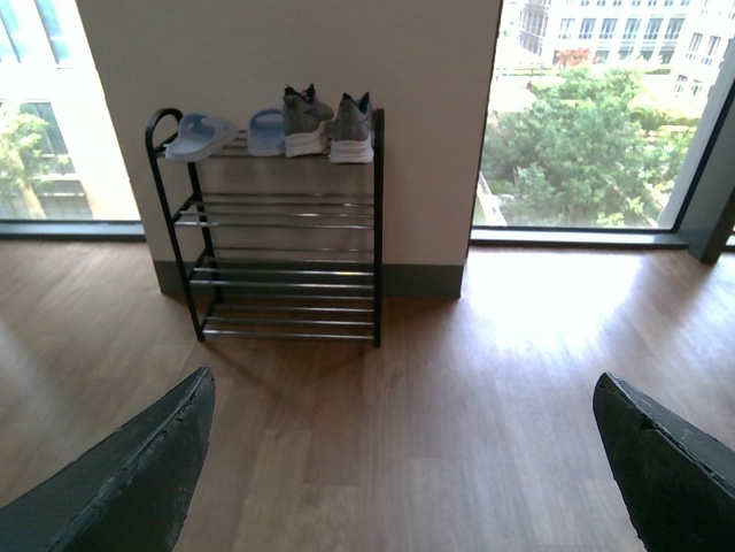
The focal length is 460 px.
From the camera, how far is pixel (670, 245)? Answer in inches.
62.8
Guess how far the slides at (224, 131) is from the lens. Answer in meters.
1.026
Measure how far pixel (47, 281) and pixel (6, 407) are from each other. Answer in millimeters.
541
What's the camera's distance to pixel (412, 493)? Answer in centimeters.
84.9
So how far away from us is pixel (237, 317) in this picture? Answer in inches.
48.6
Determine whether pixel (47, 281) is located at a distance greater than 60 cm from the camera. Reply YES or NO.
YES.
